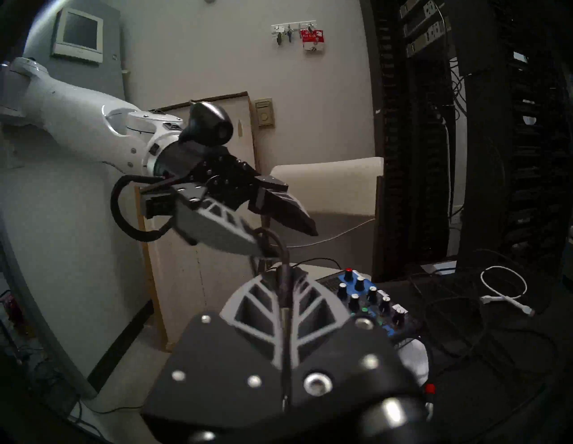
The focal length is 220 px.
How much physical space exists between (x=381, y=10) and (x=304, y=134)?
0.661m

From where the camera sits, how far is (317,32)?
91.0 cm

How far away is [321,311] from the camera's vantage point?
8.5 centimetres

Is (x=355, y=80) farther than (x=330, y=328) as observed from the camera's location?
Yes

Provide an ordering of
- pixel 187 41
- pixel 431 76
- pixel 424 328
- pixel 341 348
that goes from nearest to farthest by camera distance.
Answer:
1. pixel 341 348
2. pixel 424 328
3. pixel 431 76
4. pixel 187 41

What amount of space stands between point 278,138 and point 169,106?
1.807 ft

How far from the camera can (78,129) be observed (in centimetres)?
21.8

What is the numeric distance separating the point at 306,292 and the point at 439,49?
3.366 feet

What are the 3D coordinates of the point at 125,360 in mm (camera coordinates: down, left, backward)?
(769, 851, -981)

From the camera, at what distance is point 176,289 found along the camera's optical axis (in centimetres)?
107.1

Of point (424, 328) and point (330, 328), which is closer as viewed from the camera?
point (330, 328)

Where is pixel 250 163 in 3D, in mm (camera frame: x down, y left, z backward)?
(-247, 149, -985)

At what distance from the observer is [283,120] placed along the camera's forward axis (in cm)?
105.2

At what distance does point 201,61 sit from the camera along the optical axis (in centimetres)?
97.6

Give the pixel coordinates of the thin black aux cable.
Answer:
(283, 291)

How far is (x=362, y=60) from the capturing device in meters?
0.952

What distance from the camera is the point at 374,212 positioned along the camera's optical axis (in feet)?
2.427

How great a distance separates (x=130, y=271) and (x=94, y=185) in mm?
530
